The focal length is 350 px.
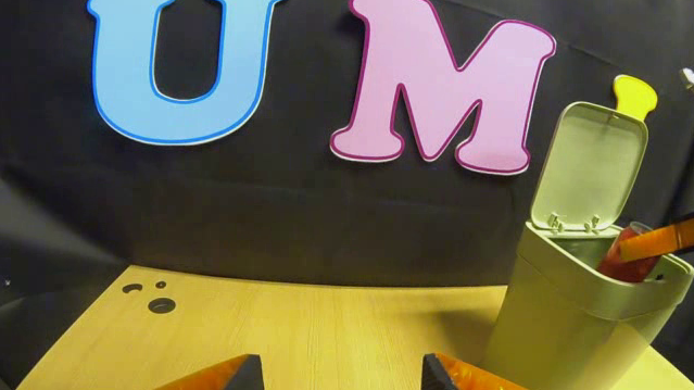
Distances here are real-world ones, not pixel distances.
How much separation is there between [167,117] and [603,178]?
671 millimetres

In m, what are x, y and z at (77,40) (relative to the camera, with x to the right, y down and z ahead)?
(-0.445, -0.299, 0.392)

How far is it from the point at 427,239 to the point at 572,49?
1.669ft

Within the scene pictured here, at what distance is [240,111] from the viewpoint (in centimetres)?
48.9

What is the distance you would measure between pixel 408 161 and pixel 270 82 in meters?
0.261

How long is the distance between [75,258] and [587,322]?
2.874 feet

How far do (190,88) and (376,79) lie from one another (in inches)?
11.01

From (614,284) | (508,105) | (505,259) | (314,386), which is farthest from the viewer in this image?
(505,259)

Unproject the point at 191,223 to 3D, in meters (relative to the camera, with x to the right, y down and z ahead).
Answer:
(-0.279, 0.056, 0.579)

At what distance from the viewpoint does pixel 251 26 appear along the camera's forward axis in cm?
44.0

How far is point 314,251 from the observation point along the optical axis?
625mm

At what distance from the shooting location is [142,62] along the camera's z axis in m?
0.432

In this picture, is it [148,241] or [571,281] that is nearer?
[571,281]

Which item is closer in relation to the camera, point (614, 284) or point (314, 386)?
point (614, 284)

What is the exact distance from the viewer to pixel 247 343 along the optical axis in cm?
50.4

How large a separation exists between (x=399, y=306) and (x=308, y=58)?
54.1 centimetres

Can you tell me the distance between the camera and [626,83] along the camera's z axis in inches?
20.77

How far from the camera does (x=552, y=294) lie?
0.341m

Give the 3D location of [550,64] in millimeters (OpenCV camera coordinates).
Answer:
(364, -270, 508)

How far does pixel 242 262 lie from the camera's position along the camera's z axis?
0.628m

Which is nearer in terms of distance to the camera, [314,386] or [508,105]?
[314,386]

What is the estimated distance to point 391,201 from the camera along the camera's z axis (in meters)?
0.591

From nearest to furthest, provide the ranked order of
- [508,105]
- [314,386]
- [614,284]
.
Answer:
[614,284] → [314,386] → [508,105]
